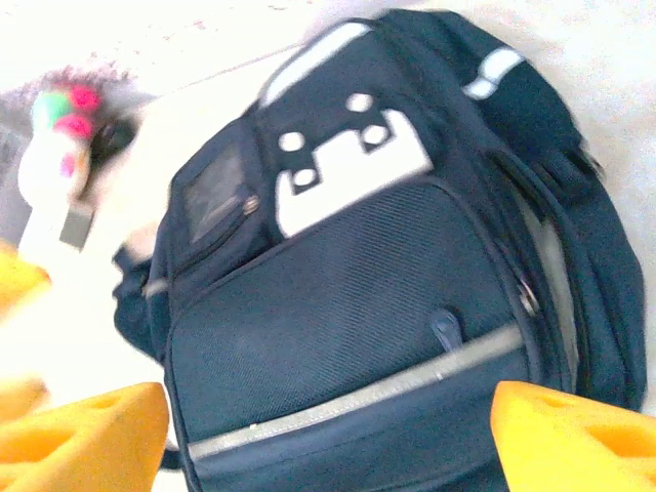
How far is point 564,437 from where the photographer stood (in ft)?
0.221

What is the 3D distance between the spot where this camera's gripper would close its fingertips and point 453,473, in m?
0.137

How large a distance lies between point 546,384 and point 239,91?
1.647ft

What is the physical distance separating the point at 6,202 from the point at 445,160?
0.801m

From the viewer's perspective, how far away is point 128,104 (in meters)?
0.667

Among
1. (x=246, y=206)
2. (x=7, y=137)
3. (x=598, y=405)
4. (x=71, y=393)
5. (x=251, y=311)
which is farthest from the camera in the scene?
(x=7, y=137)

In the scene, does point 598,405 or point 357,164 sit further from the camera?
point 357,164

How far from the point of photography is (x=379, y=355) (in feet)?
0.734

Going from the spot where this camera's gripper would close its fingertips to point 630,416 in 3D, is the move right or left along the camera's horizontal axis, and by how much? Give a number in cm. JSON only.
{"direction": "right", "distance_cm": 5.4}

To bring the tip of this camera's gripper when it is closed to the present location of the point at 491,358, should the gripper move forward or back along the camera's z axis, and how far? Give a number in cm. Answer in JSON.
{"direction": "forward", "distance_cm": 10.4}

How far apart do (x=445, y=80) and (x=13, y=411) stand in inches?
11.72

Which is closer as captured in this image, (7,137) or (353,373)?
(353,373)

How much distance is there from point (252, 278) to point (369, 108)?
14.8 centimetres

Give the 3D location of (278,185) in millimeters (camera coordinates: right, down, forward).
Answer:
(-39, -50, 312)

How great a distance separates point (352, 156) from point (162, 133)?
42.1cm

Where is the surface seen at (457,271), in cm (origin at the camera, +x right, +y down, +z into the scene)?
(6.8, 1.1, 21.3)

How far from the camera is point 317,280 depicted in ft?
0.836

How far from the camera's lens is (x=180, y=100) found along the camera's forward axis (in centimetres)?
60.3

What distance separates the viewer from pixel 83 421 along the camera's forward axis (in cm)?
7.1

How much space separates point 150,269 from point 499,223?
1.177 feet

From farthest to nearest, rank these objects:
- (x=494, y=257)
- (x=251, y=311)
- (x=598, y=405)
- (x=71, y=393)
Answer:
(x=71, y=393) > (x=251, y=311) > (x=494, y=257) > (x=598, y=405)

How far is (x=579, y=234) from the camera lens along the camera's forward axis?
0.761 ft

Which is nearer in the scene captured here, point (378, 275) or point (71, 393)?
point (378, 275)

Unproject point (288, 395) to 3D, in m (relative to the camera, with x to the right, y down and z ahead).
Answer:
(-0.024, 0.087, 0.242)

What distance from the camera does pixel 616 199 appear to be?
285mm

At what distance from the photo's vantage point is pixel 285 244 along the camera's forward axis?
0.271 metres

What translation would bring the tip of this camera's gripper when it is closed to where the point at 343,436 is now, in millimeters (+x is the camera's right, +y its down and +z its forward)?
(8, 67, 128)
